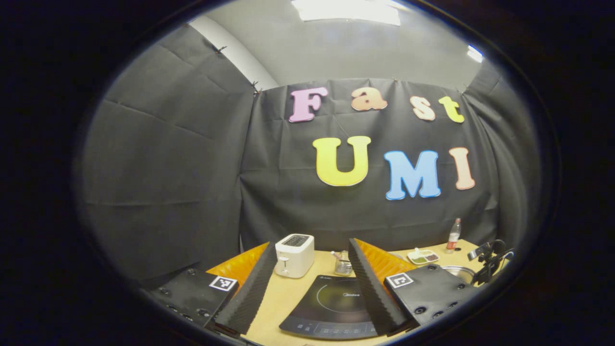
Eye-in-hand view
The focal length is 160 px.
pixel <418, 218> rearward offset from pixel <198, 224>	100 millimetres.
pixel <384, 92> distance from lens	909 millimetres.
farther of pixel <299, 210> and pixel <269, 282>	Pixel <299, 210>.
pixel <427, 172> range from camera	731 millimetres.
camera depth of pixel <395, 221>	742 millimetres.
